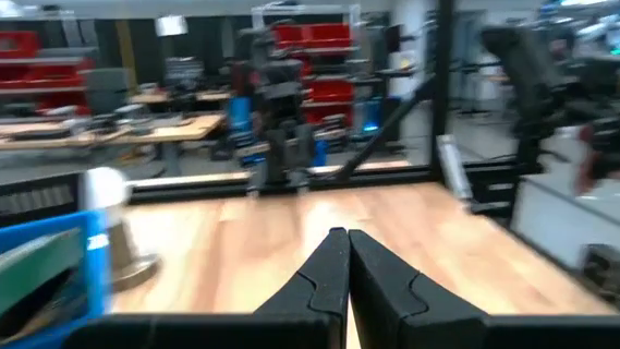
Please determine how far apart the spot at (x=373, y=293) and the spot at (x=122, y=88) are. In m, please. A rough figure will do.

3.6 m.

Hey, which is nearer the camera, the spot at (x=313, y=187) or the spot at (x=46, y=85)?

The spot at (x=313, y=187).

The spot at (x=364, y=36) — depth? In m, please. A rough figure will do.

3.5 m.

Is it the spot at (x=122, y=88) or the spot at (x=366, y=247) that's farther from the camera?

The spot at (x=122, y=88).

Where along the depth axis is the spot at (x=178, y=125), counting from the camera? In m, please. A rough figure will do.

2.1 m.

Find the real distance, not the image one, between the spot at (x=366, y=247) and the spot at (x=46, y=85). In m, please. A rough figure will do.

5.0 m.

